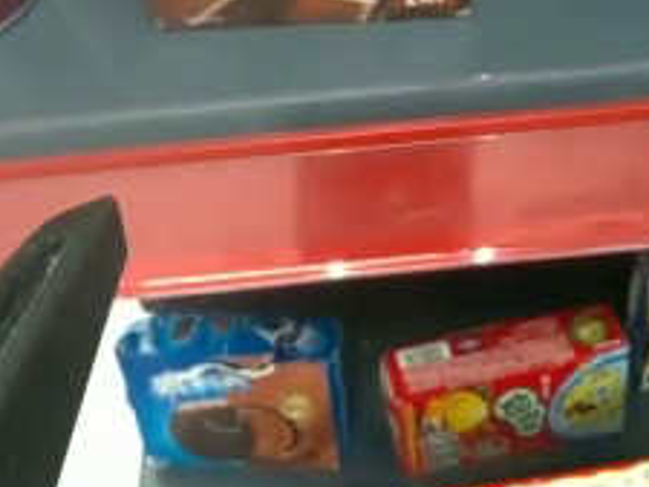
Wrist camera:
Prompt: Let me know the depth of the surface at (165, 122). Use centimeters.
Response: ~24.5 centimeters

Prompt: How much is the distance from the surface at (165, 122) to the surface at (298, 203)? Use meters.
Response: ~0.039 meters

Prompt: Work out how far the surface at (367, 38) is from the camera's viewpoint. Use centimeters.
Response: ~26.0 centimeters

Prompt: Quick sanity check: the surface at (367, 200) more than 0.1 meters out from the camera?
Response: yes

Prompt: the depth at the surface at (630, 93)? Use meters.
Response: ~0.245 meters

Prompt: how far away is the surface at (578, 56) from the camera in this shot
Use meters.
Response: ~0.248 meters

